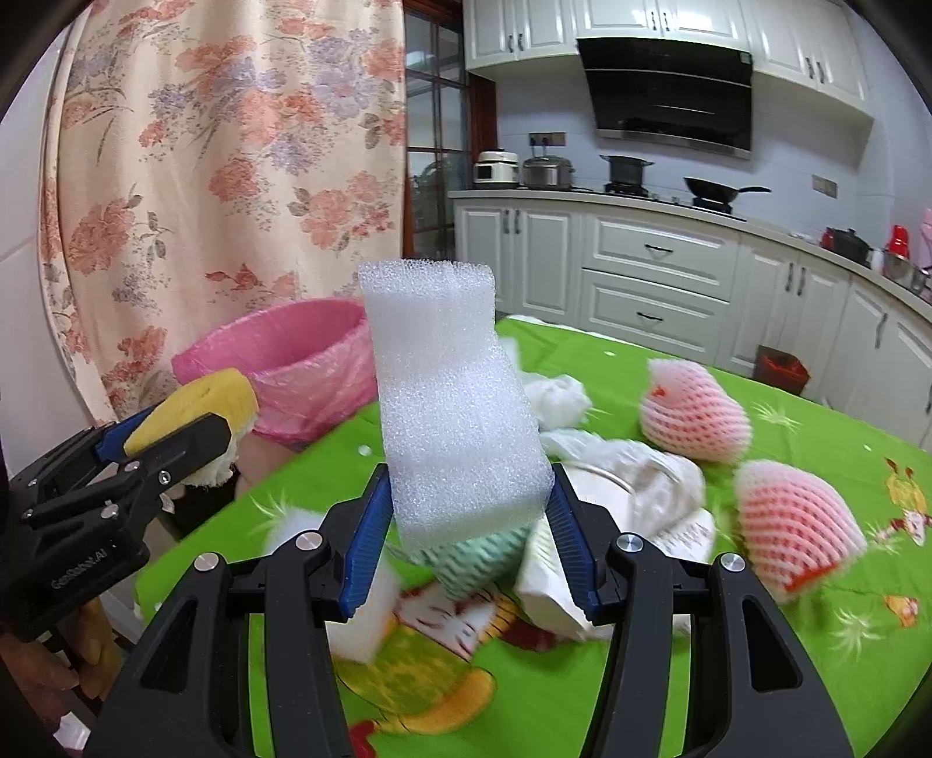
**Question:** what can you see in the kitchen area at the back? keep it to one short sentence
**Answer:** there are white cabinets, a black range hood, a rice cooker, pots and a pan on the counter.

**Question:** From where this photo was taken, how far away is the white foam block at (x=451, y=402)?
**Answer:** Roughly 120 mm from the viewpoint.

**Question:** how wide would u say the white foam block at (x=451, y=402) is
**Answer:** 50 mm

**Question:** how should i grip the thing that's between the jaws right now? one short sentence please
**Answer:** squeeze it gently, since it's soft and could get crushed or torn.

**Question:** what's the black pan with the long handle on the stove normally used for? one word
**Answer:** frying

